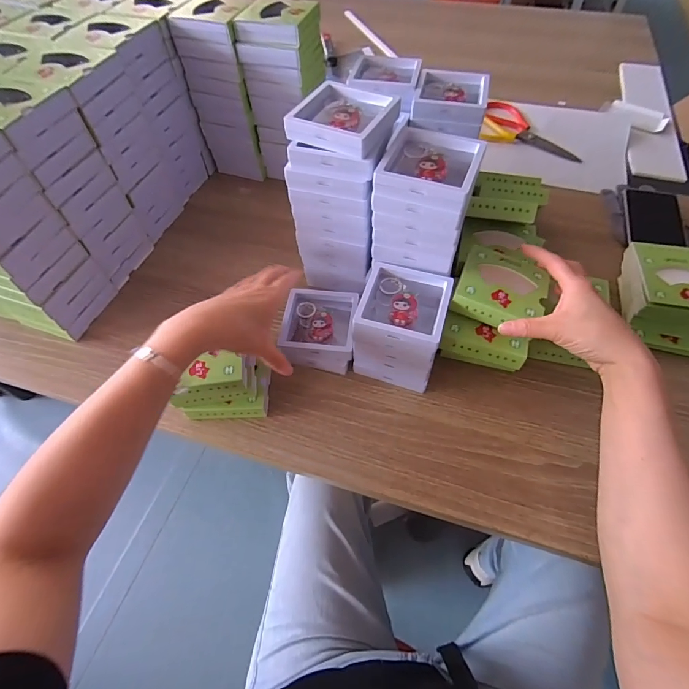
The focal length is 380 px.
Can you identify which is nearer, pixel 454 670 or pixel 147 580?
pixel 454 670

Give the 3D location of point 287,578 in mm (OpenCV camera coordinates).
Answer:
(-83, 340, 552)

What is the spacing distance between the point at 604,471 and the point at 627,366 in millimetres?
94

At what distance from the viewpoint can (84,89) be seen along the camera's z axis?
428mm

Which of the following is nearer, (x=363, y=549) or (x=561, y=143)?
(x=363, y=549)

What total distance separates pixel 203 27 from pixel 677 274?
0.696 m

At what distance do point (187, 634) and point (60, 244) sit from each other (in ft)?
3.419

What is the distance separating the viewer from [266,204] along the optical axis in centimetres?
63.1

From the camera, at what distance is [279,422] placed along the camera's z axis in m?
0.437

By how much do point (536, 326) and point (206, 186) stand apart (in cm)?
58.5

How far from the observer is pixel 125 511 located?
105.3cm

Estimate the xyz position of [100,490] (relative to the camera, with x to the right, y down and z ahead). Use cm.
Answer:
(-18.6, 11.1, 29.1)

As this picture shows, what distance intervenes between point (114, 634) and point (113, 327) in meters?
0.898

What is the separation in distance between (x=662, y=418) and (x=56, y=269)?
63.5cm

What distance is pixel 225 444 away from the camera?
42.9 centimetres

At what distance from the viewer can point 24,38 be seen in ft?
1.534

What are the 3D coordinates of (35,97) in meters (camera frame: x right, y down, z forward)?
(-0.317, -0.253, 0.391)

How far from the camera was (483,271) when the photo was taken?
1.369ft

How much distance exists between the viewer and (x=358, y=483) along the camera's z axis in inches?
15.93

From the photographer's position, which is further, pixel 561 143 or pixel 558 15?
pixel 558 15

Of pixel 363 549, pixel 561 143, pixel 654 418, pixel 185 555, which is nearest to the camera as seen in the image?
pixel 654 418

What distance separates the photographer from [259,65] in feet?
1.749

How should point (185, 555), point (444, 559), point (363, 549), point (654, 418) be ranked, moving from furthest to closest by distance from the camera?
1. point (185, 555)
2. point (444, 559)
3. point (363, 549)
4. point (654, 418)
